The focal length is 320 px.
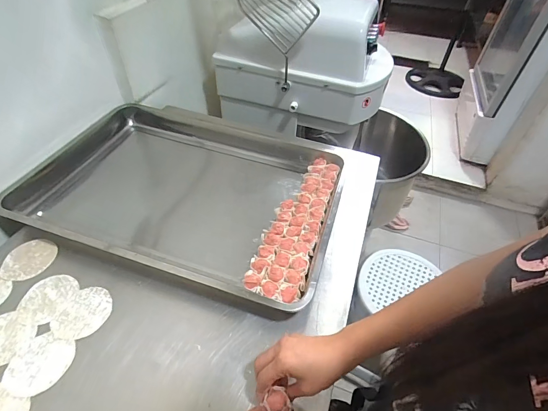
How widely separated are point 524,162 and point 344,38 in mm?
1222

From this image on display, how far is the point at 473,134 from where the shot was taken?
1.60 metres

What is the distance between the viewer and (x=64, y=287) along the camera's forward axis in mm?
527

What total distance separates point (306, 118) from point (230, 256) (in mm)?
568

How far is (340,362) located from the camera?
1.216 feet

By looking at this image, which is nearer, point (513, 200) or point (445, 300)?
point (445, 300)

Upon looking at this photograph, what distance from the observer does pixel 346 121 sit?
95.0 centimetres

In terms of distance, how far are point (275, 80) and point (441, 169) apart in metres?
1.25

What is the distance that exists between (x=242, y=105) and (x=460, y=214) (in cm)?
130.2

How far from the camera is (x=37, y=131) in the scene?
27.01 inches

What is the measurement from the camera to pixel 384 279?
3.055 ft

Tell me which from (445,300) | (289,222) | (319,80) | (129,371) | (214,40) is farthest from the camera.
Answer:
(214,40)

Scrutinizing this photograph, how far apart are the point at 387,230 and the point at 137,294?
131.3cm

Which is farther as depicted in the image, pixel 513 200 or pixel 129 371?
pixel 513 200

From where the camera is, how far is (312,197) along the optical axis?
0.63 meters

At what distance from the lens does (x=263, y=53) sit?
3.094 feet

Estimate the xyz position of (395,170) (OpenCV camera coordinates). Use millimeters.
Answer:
(435, -124, 1126)

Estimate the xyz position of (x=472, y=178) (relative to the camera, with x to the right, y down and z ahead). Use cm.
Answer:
(108.7, -15.1, 170.5)

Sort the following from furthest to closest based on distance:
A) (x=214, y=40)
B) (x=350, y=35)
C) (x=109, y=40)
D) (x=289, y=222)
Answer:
(x=214, y=40) > (x=350, y=35) > (x=109, y=40) > (x=289, y=222)

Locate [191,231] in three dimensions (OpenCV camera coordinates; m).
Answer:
(-0.158, 0.050, 0.625)

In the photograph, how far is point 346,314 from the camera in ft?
1.66

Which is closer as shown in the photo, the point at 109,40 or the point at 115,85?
the point at 109,40

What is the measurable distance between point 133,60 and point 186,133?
0.888 ft
